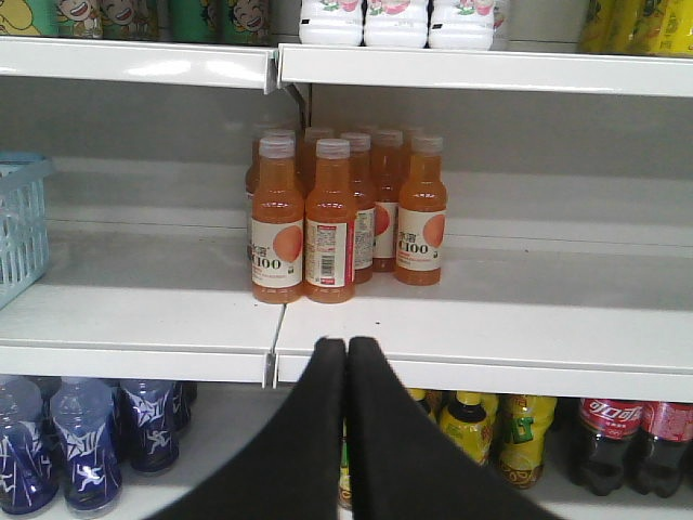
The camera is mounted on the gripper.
- Find the depth of point (576, 30). Use centimeters.
- 76.4 centimeters
- If I'm looking through this camera, how far away is point (158, 287), in centimeters?
- 69.1 centimeters
- Of point (426, 252) and point (545, 215), which sits deeper in the scene?
- point (545, 215)
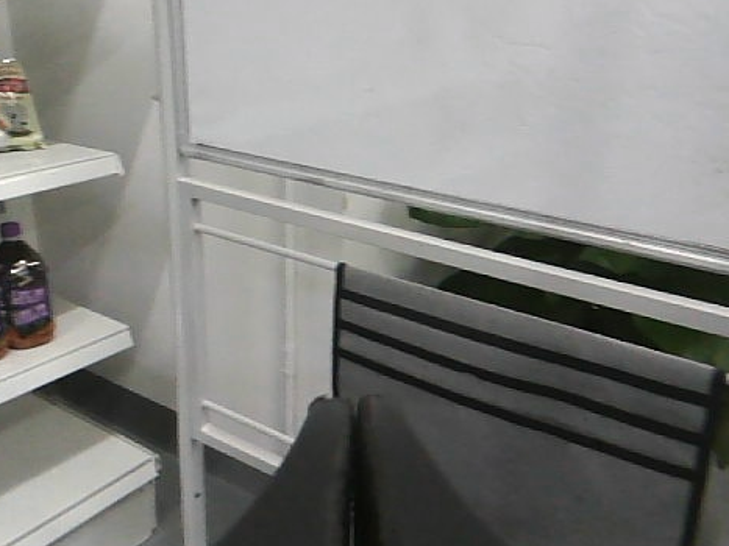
- Find the depth of point (514, 7). Use centimeters.
- 66.1 centimeters
- If I'm looking through this camera, how far away is point (200, 415), in centimeters?
- 110.1 centimeters
- Of point (487, 39) and point (241, 55), which sits deeper in the scene?
- point (241, 55)
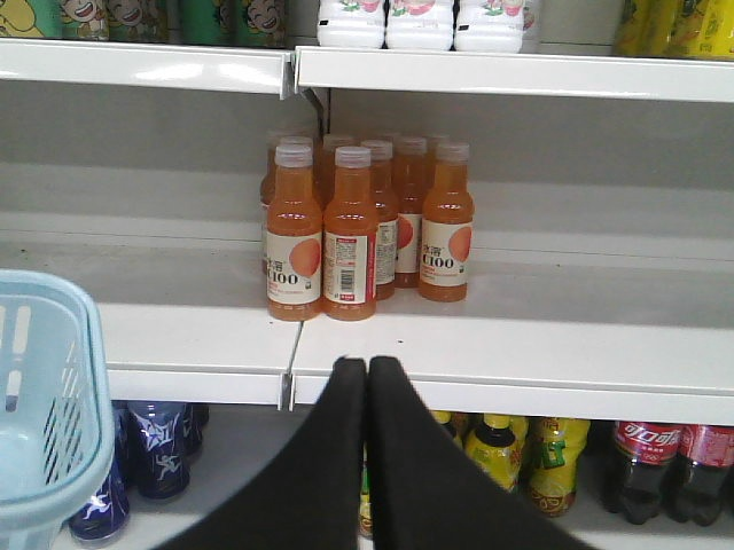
- Find the depth of point (174, 519). Use centimeters.
- 75.8 centimeters
- If I'm looking through this camera, how far away is point (663, 454), in centimeters?
- 73.5 centimeters
- Of point (400, 319) and point (192, 500), which sits deeper in the scene?
- point (192, 500)
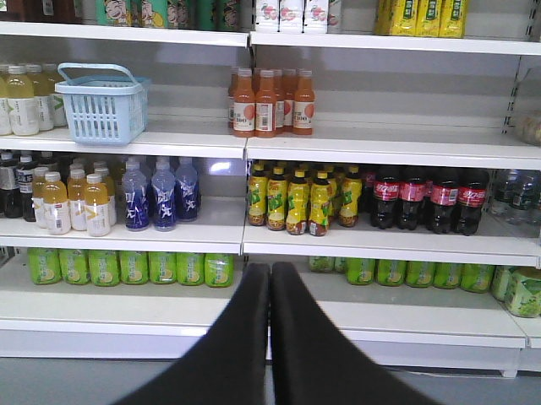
- Find the depth of point (16, 72). Use centimeters.
- 111.8 centimeters
- If I'm looking through this camera, how far away is point (203, 103), in centimeters?
- 146.8 centimeters
